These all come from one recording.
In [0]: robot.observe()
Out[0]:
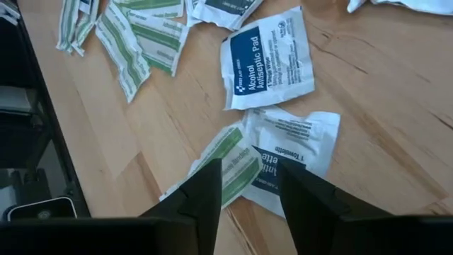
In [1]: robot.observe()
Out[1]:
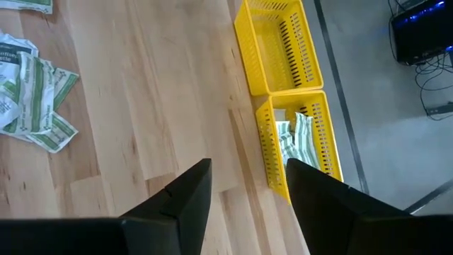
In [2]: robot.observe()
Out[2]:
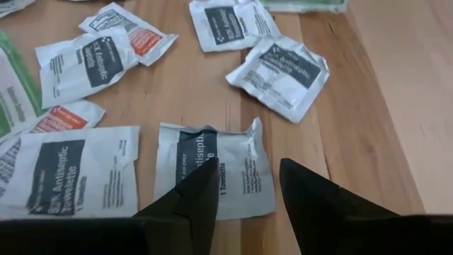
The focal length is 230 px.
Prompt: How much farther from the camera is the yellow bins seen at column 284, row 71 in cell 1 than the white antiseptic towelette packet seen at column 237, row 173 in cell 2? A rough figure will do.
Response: 293 millimeters

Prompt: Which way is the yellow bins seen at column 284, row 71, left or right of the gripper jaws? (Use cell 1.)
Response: right

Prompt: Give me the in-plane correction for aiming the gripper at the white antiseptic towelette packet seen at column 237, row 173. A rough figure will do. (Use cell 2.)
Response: 7 millimeters to the left and 5 millimeters down

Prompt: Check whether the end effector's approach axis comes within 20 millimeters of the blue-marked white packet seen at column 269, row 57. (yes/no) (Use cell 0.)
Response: no

